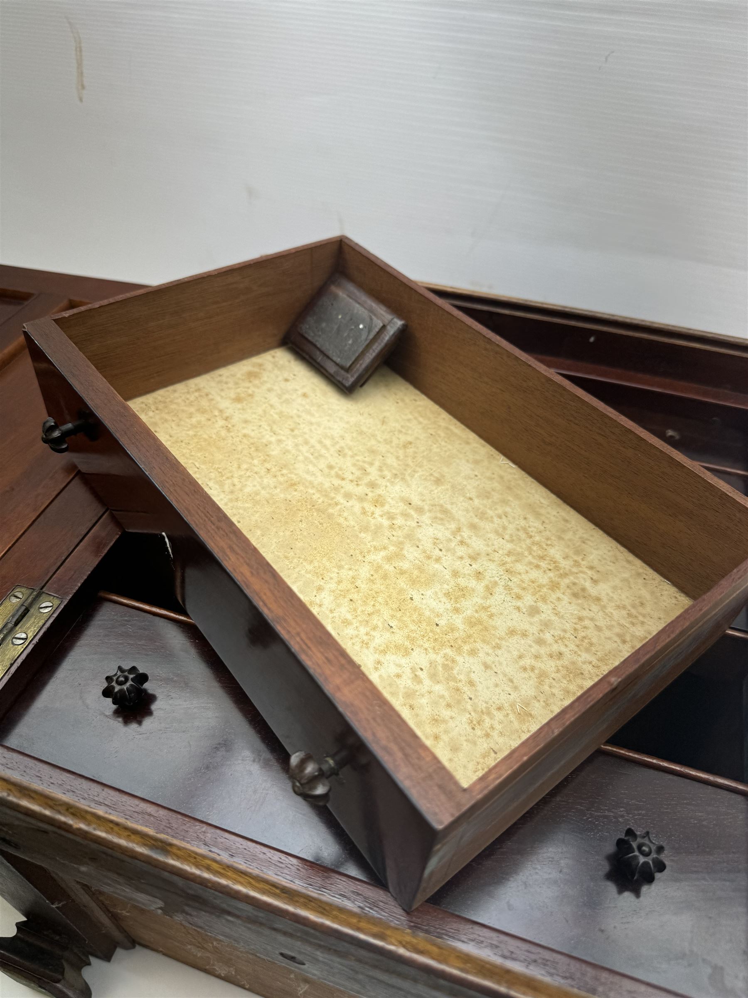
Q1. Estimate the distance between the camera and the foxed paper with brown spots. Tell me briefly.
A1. The foxed paper with brown spots sits about 44.5cm away.

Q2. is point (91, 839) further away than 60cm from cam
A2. No.

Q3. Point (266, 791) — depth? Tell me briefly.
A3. Roughly 37.7cm.

